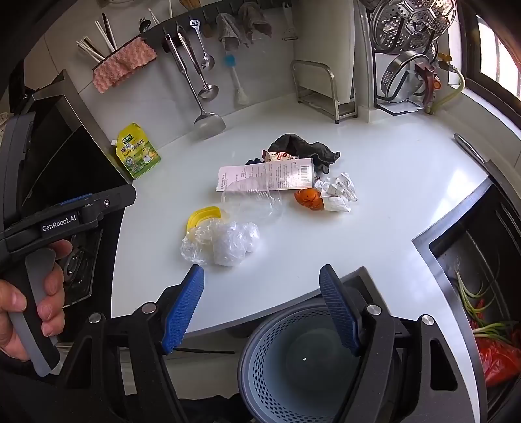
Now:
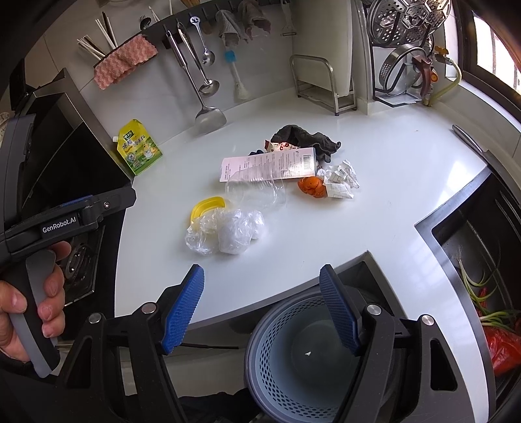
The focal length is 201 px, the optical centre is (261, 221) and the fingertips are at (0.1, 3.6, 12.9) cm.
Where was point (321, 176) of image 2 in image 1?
[319, 188]
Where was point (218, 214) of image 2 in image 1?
[214, 225]
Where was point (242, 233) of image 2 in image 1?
[237, 247]
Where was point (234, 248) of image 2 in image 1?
[229, 261]
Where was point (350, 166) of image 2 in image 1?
[348, 179]
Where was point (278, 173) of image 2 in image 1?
[275, 184]
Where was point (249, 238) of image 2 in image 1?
[244, 251]
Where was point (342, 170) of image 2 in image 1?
[339, 183]
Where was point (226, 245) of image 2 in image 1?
[221, 258]
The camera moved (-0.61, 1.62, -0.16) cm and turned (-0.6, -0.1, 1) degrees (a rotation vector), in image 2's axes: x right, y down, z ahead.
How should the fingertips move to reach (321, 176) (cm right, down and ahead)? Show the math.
In image 1: (319, 188)
Lens distortion: small
Without the rotation = (319, 188) rotated by (0.6, 0.1, -1) degrees = (319, 185)
Parallax in y = 185 - 176 = 9 px, too small to triangulate
Depth by eye ≈ 31.6 cm
Right of the camera ≈ 9.9 cm
Down from the camera ≈ -7.5 cm
From the fingertips = (right, down, depth) - fingertips = (9.9, -7.5, 31.6) - (0.1, 3.6, 12.9) = (9.8, -11.1, 18.7) cm
Between the fingers? no
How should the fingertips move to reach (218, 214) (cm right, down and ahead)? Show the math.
In image 1: (214, 225)
Lens distortion: small
Without the rotation = (214, 225) rotated by (0.6, 0.1, -1) degrees = (214, 224)
Parallax in y = 224 - 214 = 10 px
Pixels from centre = 224 - 221 = 3 px
Depth = (focal length * move down - pixels from centre * move ahead) / parallax = (201 * 1.62 - 3 * (-0.16)) / 10 = (325.62 - (-0.48)) / 10 = 326.1 / 10 = 32.6 cm
Right of the camera = (x - centre x) * depth / focal length = (218 - 261) * 32.6 / 201 = -7.0 cm
Down from the camera = (y - centre y) * depth / focal length = (214 - 221) * 32.6 / 201 = -1.1 cm
From the fingertips = (right, down, depth) - fingertips = (-7.0, -1.1, 32.6) - (0.1, 3.6, 12.9) = (-7.1, -4.7, 19.7) cm
Between the fingers? no
